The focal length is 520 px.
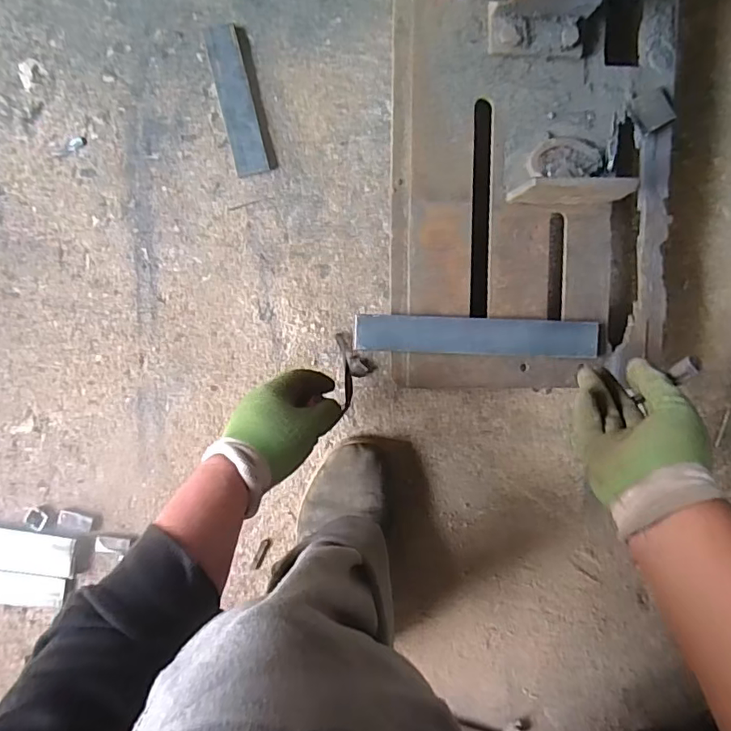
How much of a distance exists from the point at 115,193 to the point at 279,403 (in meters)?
0.345

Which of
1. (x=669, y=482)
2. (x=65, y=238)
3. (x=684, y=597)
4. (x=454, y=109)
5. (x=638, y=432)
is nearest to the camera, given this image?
(x=684, y=597)

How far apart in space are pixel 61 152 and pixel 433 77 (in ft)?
1.413

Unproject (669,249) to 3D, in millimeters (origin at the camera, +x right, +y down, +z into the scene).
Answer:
(378, -144, 648)

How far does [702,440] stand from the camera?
15.60 inches

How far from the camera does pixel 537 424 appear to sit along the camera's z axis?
2.101 ft

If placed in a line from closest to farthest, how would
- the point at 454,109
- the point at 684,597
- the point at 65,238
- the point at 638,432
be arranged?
the point at 684,597 < the point at 638,432 < the point at 454,109 < the point at 65,238

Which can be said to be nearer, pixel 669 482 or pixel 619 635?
pixel 669 482

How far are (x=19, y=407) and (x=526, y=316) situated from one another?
599mm

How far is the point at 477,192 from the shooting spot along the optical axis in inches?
22.27

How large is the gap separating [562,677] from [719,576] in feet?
1.381

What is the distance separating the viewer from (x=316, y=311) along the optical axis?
2.058 ft

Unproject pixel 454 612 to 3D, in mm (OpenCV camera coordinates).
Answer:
(110, 304, 641)

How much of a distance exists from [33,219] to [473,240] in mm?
506

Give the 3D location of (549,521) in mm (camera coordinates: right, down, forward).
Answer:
(226, 191, 642)

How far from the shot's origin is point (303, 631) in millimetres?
218

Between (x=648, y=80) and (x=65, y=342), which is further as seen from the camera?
(x=65, y=342)

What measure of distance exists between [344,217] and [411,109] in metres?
0.138

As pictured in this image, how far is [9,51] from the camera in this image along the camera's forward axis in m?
0.595

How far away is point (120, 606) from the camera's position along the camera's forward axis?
352 mm

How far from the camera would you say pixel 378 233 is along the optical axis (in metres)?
0.624

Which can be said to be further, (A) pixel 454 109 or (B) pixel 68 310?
(B) pixel 68 310

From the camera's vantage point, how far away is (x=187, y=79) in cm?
60.3
